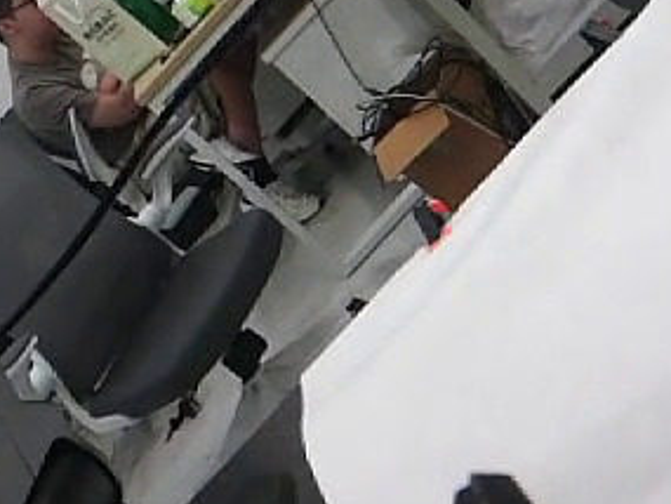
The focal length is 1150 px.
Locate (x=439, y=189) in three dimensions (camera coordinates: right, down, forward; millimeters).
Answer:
(213, -128, 2361)

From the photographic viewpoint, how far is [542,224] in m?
0.607

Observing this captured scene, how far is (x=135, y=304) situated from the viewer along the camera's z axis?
250.1 centimetres

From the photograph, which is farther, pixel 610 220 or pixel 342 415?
pixel 342 415

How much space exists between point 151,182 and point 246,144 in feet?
0.863

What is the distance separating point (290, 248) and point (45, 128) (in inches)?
27.98

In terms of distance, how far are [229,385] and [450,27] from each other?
0.972 m

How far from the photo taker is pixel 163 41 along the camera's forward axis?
2.801m

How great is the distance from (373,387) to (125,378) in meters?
1.735

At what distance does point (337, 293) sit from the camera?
2700 mm

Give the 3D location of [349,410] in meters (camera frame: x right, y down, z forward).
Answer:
(0.008, 0.088, 0.637)

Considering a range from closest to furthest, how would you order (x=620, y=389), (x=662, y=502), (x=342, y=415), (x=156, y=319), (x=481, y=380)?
(x=662, y=502) → (x=620, y=389) → (x=481, y=380) → (x=342, y=415) → (x=156, y=319)

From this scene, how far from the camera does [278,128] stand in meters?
3.353

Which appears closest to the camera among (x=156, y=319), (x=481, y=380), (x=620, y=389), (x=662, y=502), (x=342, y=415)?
(x=662, y=502)

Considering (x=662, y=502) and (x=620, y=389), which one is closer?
(x=662, y=502)

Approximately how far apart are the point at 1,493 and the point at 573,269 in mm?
276

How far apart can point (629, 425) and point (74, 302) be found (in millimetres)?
2094

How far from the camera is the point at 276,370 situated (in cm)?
251.5

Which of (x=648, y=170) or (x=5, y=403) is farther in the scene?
(x=648, y=170)

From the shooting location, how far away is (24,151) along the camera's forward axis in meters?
2.546

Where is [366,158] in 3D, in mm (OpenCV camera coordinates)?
(86, -259, 3203)

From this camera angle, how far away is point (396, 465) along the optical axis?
0.554 meters

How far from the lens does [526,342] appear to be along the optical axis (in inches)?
21.23
